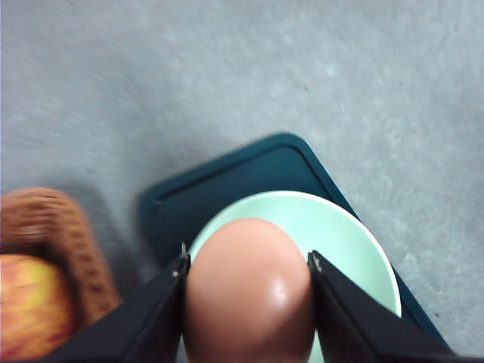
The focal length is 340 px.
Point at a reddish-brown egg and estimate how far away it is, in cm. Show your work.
Position in the image: (249, 310)
Edge pixels: (186, 290), (311, 290)
Apparent size = 311 - 186 = 125 px
Physical size ~ 3.9 cm
Depth = focal length * physical size / apparent size = 340 * 3.9 / 125 = 10.6 cm
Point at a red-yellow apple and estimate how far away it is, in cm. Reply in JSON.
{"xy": [38, 306], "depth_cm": 18.8}
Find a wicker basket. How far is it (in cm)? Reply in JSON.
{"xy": [44, 224], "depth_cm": 23.0}
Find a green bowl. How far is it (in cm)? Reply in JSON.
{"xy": [318, 224], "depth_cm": 25.8}
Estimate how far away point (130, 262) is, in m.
0.27
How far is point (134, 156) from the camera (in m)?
0.32
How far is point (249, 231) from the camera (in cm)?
10.9
